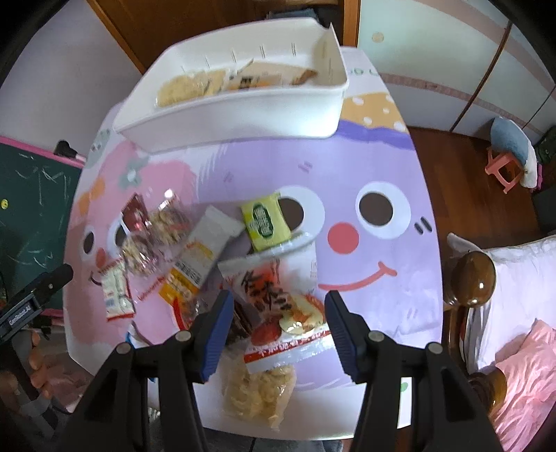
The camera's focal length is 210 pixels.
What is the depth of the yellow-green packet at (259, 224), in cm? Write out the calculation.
Actual size ≈ 4.0 cm
Opposite edges: (246, 229), (284, 217)
Apparent size = √((284 − 246)² + (229 − 217)²) = 40 px
Depth = focal length × actual size ÷ apparent size = 210 × 4.0 ÷ 40 = 21.0 cm
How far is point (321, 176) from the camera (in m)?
0.23
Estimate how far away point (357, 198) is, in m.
0.22
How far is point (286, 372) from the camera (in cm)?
17.7
